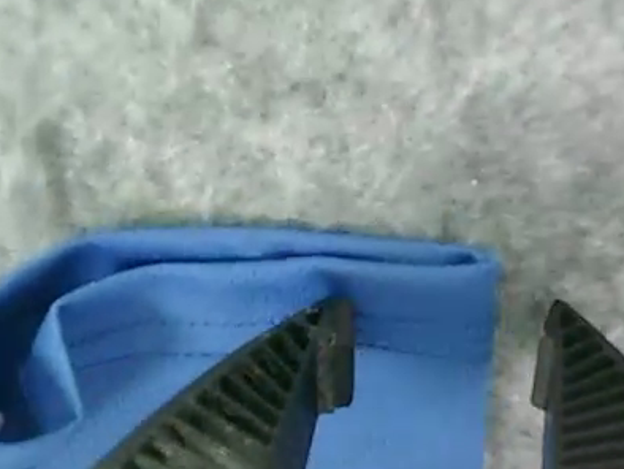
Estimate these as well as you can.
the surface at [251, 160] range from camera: 11 centimetres
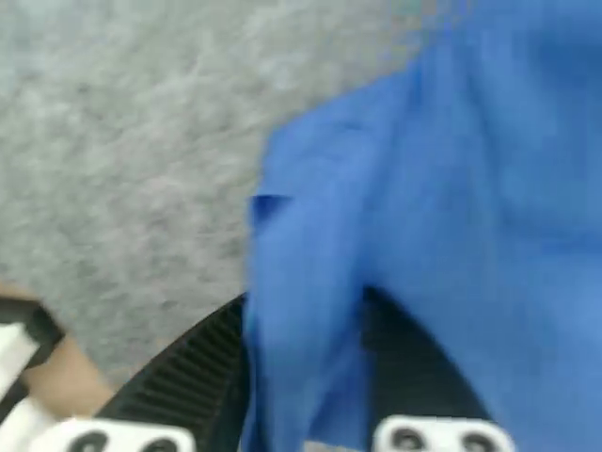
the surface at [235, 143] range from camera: 10 centimetres
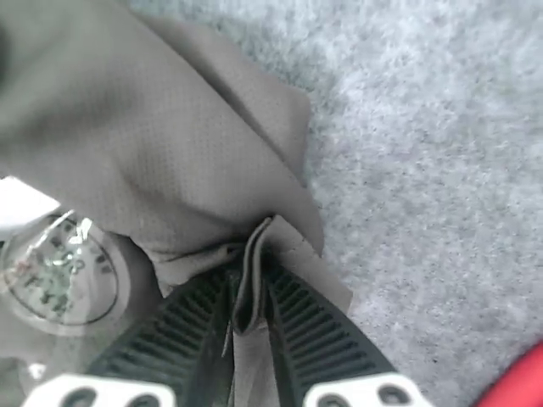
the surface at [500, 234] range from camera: 14 centimetres
